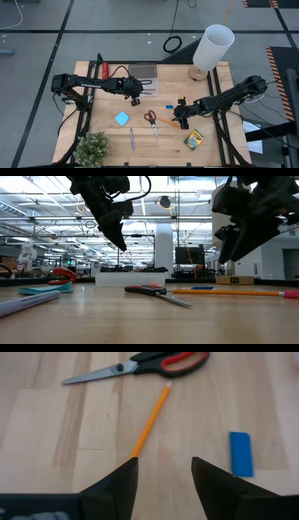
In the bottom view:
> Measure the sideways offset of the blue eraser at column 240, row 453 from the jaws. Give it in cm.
The horizontal offset in the image from the tool tip to the blue eraser at column 240, row 453 is 9 cm right.
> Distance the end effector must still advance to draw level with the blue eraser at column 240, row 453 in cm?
Counting only the direction the gripper points, the blue eraser at column 240, row 453 is ahead of the jaw tips by 5 cm.
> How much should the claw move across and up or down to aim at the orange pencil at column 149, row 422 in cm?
The in-plane displacement between the gripper axis and the orange pencil at column 149, row 422 amounts to 1 cm left and 1 cm up.
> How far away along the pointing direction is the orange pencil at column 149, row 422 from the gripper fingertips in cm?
Only counting the approach direction, the orange pencil at column 149, row 422 is forward of the fingertip plane by 8 cm.
